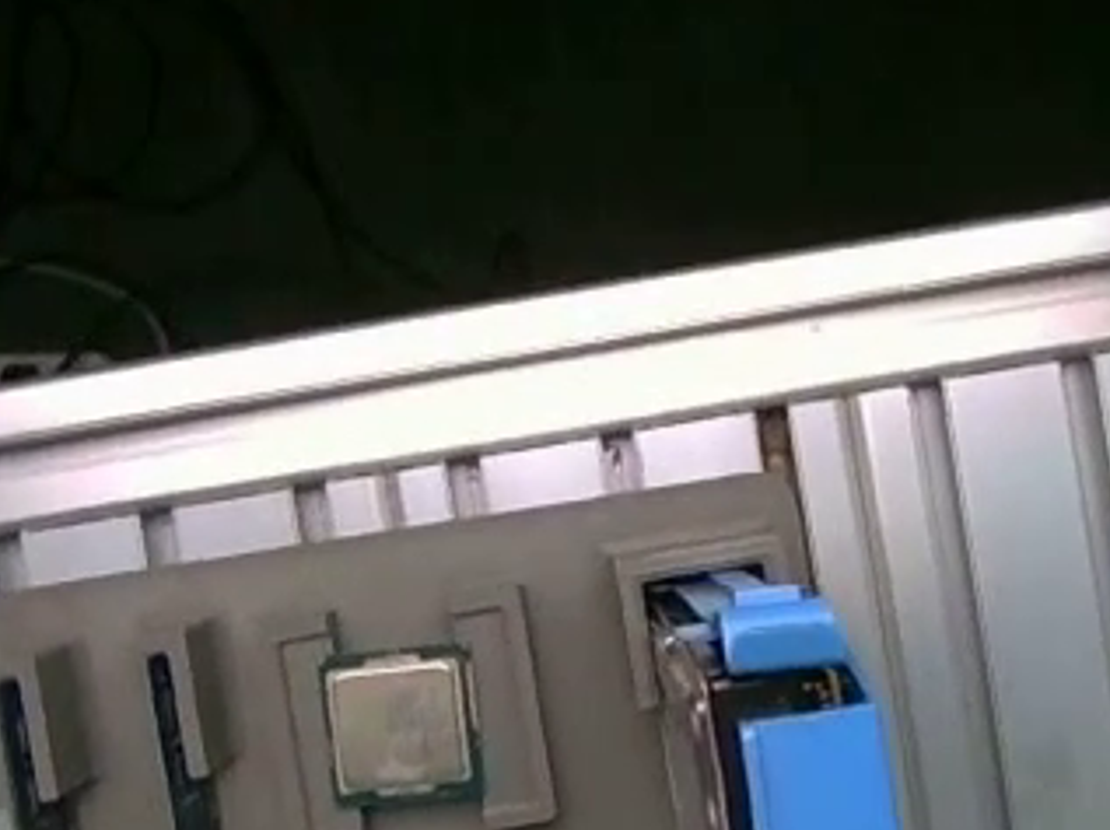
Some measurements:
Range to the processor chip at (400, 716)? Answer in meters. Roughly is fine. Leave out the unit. 0.33
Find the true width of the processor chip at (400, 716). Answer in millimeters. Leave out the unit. 34
